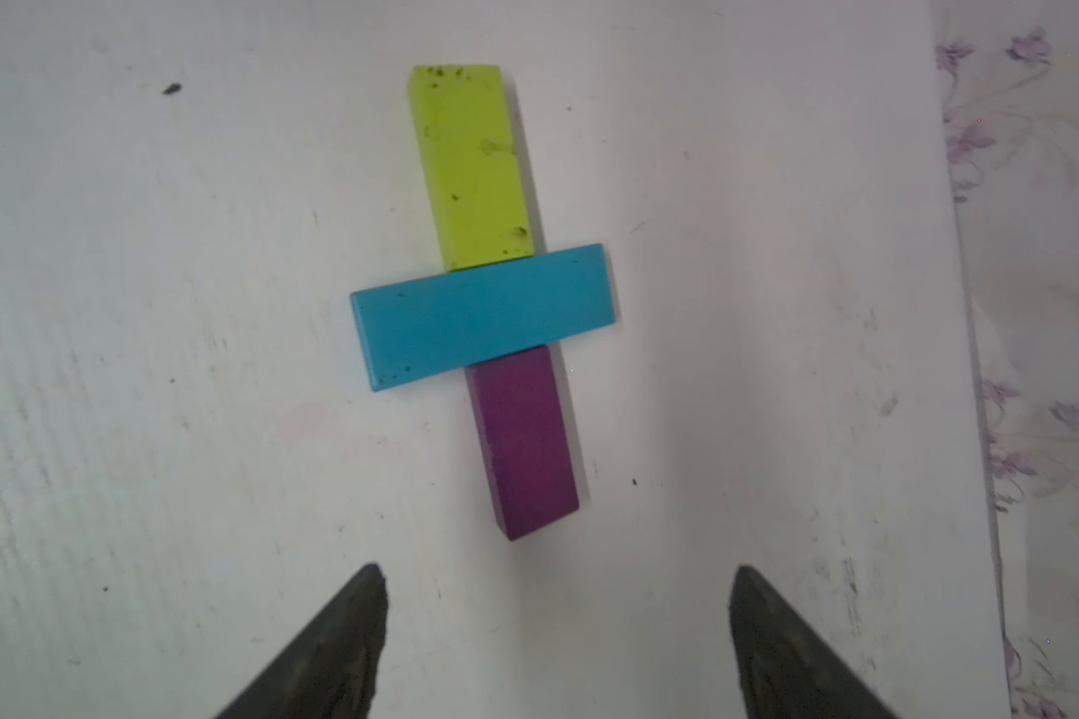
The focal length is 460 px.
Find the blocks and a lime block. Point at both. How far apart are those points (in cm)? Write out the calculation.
Blocks: pixel (484, 314), depth ≈ 15.9 cm
Lime block: pixel (470, 165), depth ≈ 15.7 cm
Difference in the image plane ≈ 4.7 cm
Depth difference = 15.9 - 15.7 = 0.2 cm
Distance = √(difference in the image plane² + depth difference²) = √(4.7² + 0.2²) = 4.7 cm
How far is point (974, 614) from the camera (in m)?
0.324
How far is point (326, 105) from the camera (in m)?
0.151
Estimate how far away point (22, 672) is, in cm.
12.1
